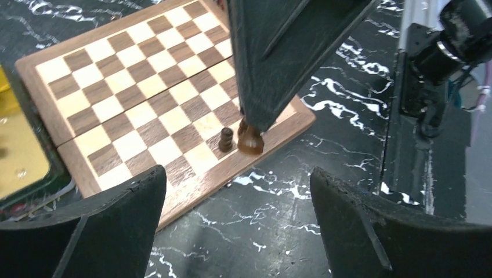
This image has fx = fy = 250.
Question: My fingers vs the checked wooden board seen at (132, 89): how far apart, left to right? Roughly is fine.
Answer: 0.14 m to the left.

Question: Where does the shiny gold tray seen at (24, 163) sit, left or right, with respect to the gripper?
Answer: The answer is left.

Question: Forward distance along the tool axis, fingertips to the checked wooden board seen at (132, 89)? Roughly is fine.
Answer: Roughly 0.18 m ahead of the tips.

